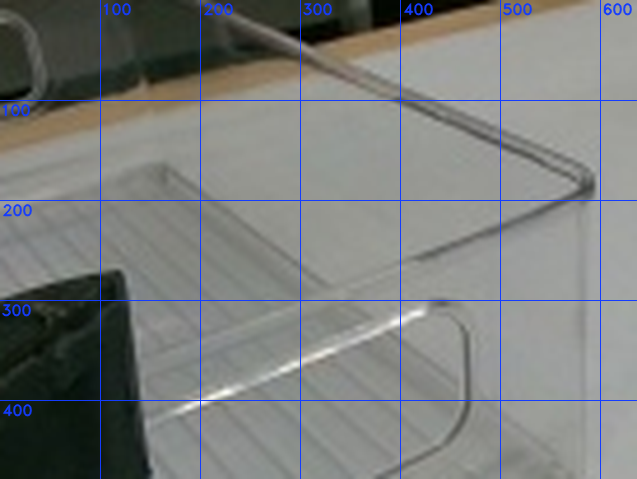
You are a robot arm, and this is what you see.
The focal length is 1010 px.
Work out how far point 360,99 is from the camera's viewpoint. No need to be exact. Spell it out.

Twenty-five centimetres.

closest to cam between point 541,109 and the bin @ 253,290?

The bin @ 253,290.

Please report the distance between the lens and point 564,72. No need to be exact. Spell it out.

Forty-seven centimetres.

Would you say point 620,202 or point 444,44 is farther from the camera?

Point 444,44.

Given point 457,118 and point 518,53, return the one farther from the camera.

Point 518,53.

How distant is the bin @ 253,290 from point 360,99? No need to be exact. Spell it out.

Nine centimetres.

